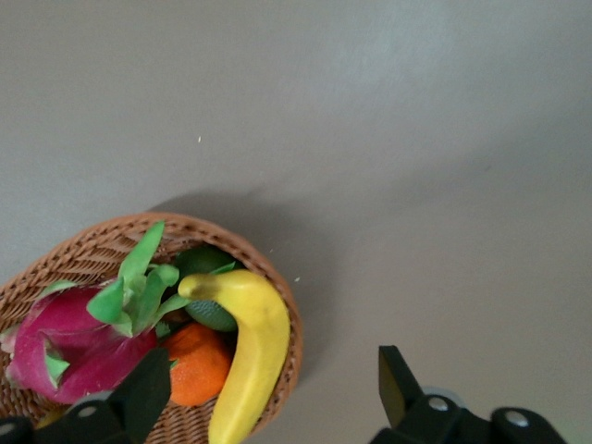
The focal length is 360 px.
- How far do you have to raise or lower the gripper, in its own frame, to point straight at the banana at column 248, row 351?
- 5.7 centimetres down
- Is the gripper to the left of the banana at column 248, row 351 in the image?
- no
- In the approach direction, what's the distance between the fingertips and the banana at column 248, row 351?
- 11.7 centimetres
